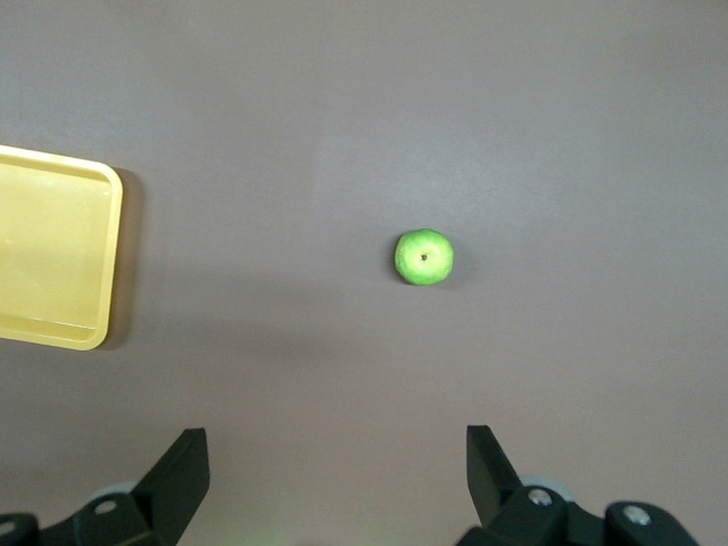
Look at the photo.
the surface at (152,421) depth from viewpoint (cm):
65.9
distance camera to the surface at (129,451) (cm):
66.5
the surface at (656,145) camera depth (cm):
61.1
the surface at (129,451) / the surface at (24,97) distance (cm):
53.0
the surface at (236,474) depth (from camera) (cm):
66.9
